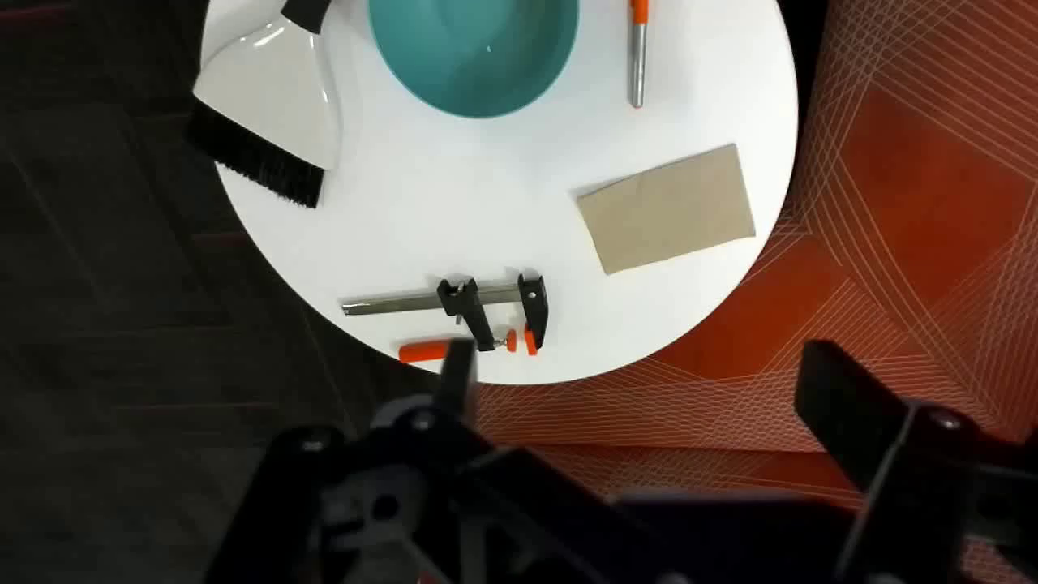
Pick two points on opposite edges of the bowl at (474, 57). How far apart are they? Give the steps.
True size ≈ 15.4 cm
Edges: (383, 59), (568, 59)
Size in the image = 568 - 383 = 185 px
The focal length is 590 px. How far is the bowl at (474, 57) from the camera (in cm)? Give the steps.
Distance = focal length * true size / size in the image = 590 * 15.4 / 185 = 49.1 cm
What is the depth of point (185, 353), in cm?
190.0
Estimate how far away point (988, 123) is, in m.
0.805
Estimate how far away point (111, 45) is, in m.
1.360
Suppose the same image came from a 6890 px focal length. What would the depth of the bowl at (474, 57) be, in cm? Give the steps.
Distance = focal length * true size / size in the image = 6890 * 15.4 / 185 = 573.5 cm
